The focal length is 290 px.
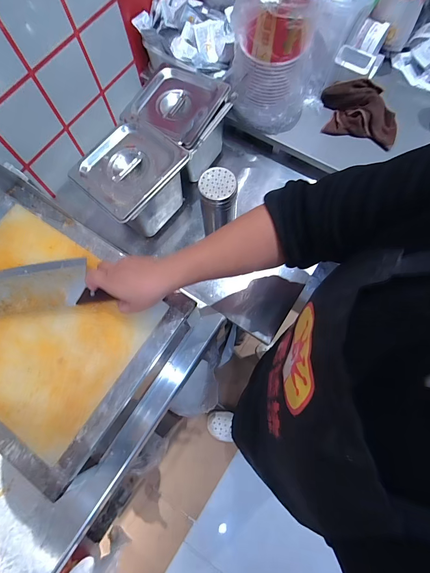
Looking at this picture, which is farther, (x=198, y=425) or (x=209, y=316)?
(x=198, y=425)

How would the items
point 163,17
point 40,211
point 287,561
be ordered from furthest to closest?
1. point 287,561
2. point 163,17
3. point 40,211

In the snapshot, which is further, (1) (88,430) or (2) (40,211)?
(2) (40,211)

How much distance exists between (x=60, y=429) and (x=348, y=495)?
1.277 ft

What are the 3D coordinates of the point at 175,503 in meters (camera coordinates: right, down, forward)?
(-0.155, 0.850, 1.153)

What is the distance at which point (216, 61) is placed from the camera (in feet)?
2.043

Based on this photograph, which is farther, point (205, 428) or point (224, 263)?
point (205, 428)

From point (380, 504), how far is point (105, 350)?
0.383 meters

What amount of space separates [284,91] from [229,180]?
0.281 m

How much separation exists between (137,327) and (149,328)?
0.062ft

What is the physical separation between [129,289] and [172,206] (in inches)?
12.01

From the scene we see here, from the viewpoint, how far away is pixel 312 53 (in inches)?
22.97

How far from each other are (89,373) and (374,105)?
73.9cm

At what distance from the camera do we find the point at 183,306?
0.474 meters

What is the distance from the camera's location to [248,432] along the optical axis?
68.0 centimetres

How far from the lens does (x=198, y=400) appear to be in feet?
3.151

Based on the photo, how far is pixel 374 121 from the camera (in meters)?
0.619

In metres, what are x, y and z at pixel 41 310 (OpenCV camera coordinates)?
(-0.277, 0.039, 0.468)

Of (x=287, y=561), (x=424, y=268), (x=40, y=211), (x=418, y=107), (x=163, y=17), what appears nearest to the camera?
(x=424, y=268)

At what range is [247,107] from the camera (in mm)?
618

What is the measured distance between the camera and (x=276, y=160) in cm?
70.2

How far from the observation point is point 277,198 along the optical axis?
37.7 cm

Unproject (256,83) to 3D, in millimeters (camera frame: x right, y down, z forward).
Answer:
(80, -389, 563)
